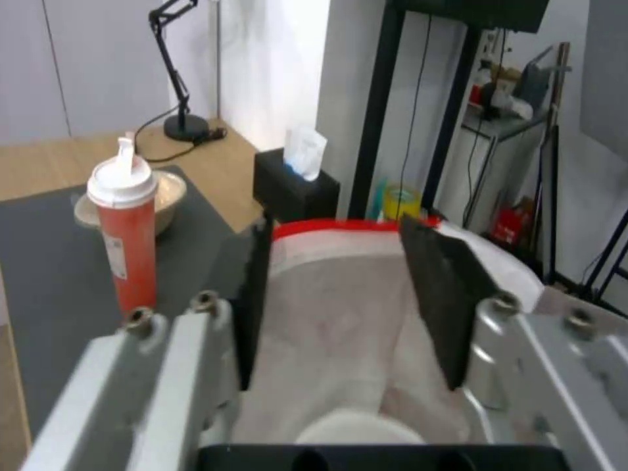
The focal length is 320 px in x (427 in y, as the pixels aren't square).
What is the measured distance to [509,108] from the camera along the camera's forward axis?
1.759 meters

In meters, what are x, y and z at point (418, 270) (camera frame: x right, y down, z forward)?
(0.039, 0.010, 0.119)

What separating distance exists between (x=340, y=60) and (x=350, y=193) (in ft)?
1.124

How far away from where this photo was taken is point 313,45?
834mm

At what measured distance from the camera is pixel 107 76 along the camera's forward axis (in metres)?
1.292

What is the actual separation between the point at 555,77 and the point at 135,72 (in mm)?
2388

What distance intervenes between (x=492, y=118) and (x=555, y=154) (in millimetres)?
670

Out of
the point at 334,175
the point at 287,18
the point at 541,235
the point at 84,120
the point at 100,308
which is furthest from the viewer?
the point at 541,235

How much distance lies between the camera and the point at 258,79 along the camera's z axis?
3.401 ft

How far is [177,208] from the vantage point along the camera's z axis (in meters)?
0.779

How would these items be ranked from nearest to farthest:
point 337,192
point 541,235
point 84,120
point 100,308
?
point 100,308
point 337,192
point 84,120
point 541,235

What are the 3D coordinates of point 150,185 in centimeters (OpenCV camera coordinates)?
(-24.0, -5.5, 46.9)

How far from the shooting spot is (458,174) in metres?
1.618

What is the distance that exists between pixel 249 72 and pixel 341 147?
1.227 ft

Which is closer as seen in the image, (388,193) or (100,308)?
(100,308)

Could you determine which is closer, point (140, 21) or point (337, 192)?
point (337, 192)

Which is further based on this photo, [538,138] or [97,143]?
[538,138]

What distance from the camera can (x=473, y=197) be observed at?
64.50 inches

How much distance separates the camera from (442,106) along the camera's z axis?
128.2 centimetres

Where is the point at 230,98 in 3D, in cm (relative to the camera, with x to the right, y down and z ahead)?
(-31.1, -38.3, 118.7)

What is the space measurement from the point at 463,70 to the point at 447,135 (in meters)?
0.187

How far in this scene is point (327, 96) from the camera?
0.875 m

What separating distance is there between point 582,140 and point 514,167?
2.091 ft
